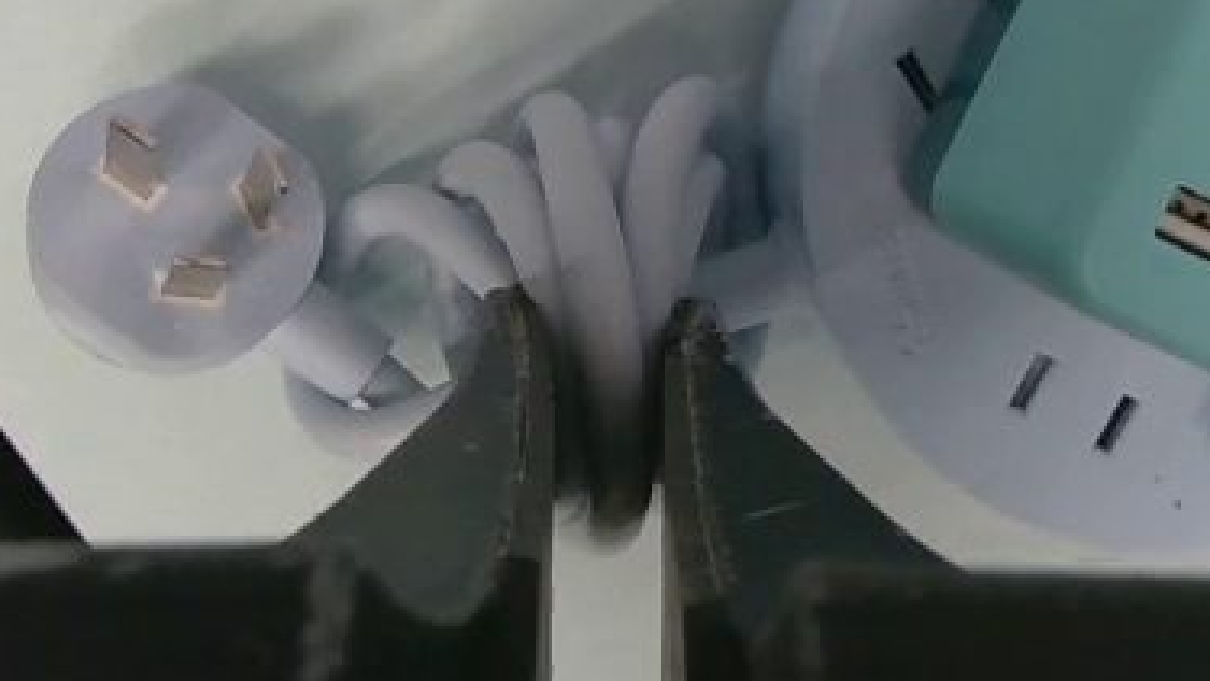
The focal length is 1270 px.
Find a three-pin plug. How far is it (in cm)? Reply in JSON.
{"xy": [182, 233], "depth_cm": 15.5}
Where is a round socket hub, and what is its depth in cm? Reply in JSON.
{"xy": [869, 288], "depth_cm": 15.7}
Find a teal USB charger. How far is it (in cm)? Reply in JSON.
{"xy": [1195, 127], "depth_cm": 10.9}
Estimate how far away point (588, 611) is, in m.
0.198
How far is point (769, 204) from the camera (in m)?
0.175
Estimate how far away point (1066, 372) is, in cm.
16.0
